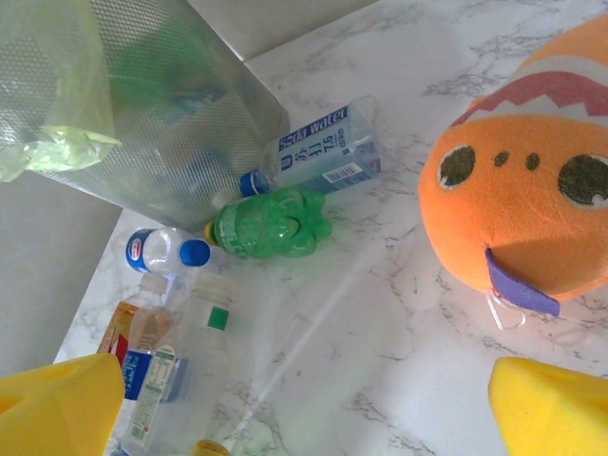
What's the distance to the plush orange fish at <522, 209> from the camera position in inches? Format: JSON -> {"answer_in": 6.3}
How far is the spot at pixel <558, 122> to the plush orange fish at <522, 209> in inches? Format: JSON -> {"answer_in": 1.7}
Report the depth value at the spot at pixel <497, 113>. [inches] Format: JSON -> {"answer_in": 7.2}
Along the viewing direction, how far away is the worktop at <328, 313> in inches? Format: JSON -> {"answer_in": 12.1}
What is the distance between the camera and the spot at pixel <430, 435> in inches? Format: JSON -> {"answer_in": 8.9}
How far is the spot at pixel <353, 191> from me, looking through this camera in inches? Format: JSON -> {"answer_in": 13.7}
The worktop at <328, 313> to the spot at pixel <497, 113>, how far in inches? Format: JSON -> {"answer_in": 7.6}
